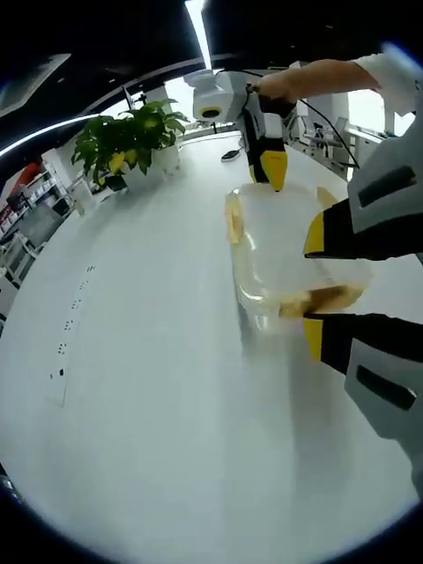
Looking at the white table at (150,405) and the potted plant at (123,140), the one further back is the potted plant.
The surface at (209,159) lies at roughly 0.553 m from the camera.
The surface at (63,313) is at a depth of 0.254 m.
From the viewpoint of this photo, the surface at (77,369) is 0.182 m away.
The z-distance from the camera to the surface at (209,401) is 0.144 m.
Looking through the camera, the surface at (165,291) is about 0.229 m away.
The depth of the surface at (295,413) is 0.122 m.
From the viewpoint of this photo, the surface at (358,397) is 0.046 m away.
